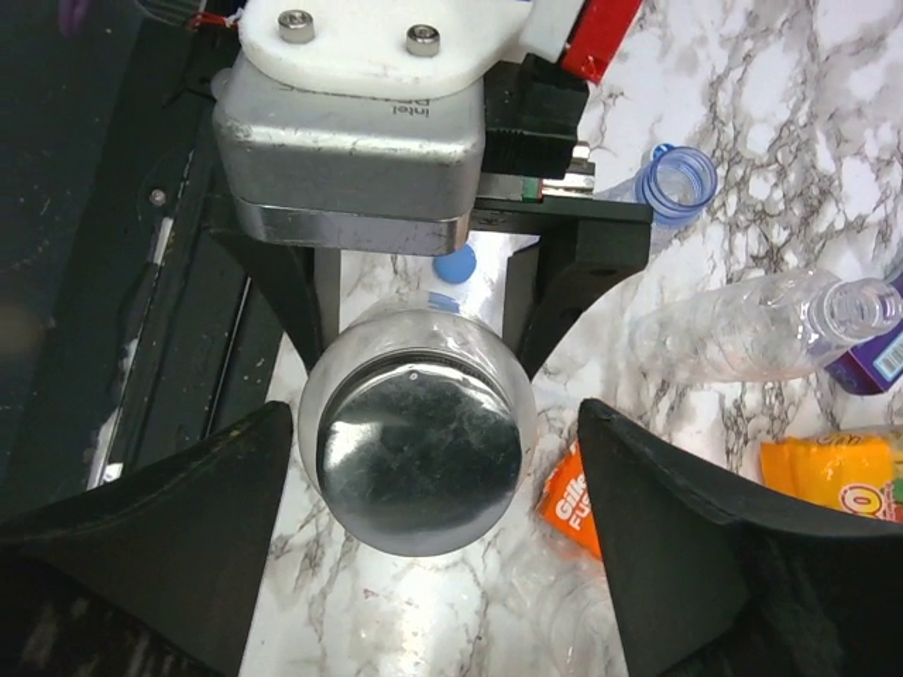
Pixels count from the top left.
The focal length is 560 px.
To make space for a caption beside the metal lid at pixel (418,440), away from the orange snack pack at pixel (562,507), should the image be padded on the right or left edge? Left.
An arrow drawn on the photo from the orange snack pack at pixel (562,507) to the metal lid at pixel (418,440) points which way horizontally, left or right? Left.
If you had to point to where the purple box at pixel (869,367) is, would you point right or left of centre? Right.
